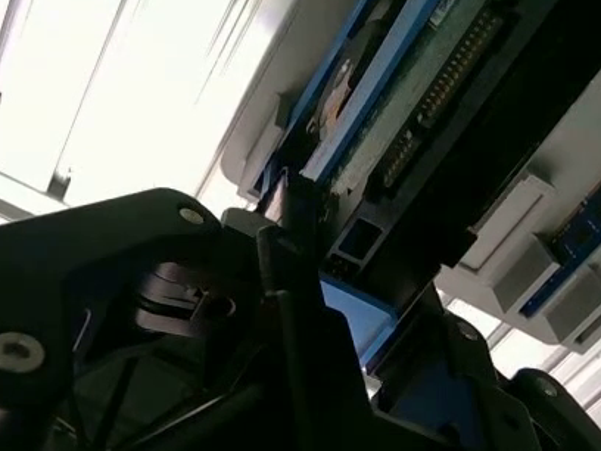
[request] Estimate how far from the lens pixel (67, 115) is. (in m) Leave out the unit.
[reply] 0.270
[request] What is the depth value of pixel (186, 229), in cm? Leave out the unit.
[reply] 10.7
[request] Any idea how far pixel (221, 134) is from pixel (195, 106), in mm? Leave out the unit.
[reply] 17
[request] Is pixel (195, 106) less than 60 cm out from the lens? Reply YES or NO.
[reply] YES
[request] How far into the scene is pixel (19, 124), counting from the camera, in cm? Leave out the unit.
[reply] 27.3
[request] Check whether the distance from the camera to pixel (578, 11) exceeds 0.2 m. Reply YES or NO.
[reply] NO
